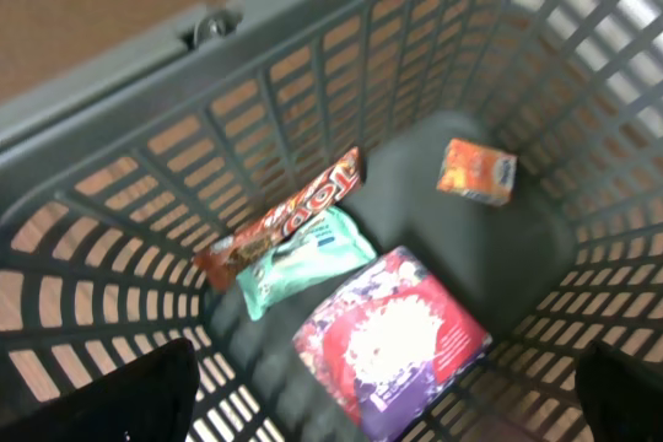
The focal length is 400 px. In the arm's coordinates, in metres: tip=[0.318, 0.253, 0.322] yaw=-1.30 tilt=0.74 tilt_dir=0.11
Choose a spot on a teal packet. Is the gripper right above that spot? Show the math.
Teal packet: pixel (327, 249)
Where the gripper would land: (339, 341)
Gap right in the image ≈ -0.013 m
Gap up in the image ≈ 0.079 m
Image right, in the arm's axes = (cos(yaw), sin(yaw)) = (cos(-1.30), sin(-1.30)) = (0.267, -0.964)
Image up, in the arm's axes = (-sin(yaw), cos(yaw)) = (0.964, 0.267)
Move = gap right × image right + gap up × image up = -0.013 × (0.267, -0.964) + 0.079 × (0.964, 0.267) = (0.073, 0.034) m
Target = tip + move = (0.318, 0.253) + (0.073, 0.034) = (0.391, 0.287) m
Length of the move = √(0.073² + 0.034²) = 0.081 m
Lined up (within 0.02 m)? 0.081 ≥ 0.02, so no
